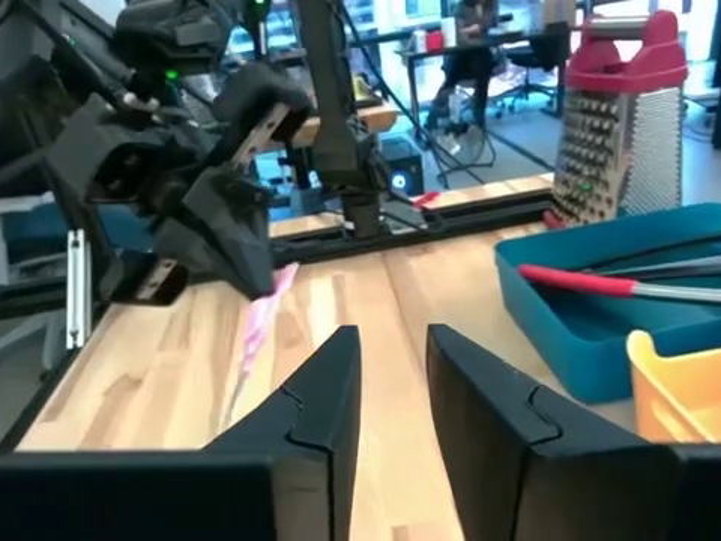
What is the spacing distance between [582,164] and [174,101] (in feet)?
1.47

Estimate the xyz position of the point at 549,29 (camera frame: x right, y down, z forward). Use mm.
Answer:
(1403, -1793, 3607)

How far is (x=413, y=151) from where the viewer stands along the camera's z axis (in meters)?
2.52

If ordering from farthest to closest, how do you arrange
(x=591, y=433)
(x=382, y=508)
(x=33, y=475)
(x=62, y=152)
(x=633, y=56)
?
(x=633, y=56) > (x=382, y=508) > (x=62, y=152) > (x=591, y=433) > (x=33, y=475)

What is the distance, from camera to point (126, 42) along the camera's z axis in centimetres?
31.7

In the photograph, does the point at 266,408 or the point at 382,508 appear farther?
the point at 382,508

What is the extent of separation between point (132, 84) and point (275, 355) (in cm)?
28.6

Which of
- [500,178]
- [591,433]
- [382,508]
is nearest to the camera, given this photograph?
[591,433]

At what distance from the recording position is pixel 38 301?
0.67 metres

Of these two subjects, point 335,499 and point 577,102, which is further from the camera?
point 577,102

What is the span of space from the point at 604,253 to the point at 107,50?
19.02 inches

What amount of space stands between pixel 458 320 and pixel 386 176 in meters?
0.23

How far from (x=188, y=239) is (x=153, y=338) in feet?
1.04

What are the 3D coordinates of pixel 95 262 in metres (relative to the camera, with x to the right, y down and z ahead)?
(-0.349, -0.011, 0.636)

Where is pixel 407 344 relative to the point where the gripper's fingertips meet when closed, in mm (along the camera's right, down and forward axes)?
(38, 56, 378)

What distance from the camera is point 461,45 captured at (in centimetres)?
352.3

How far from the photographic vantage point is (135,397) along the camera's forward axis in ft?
1.55

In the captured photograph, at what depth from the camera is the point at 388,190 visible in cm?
67.5

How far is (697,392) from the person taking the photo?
13.83 inches

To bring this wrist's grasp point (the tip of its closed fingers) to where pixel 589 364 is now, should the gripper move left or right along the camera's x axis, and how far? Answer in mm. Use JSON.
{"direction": "right", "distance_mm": 159}

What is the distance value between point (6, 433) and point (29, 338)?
245mm

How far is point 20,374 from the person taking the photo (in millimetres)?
580

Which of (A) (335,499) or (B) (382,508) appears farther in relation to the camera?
(B) (382,508)

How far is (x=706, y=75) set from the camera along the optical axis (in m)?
3.71

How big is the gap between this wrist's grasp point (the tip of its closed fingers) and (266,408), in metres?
0.05

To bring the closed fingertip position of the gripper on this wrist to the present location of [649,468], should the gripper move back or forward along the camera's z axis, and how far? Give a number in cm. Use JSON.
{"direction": "back", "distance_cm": 6.8}

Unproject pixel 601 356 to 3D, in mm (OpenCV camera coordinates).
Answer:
(174, 62, 353)
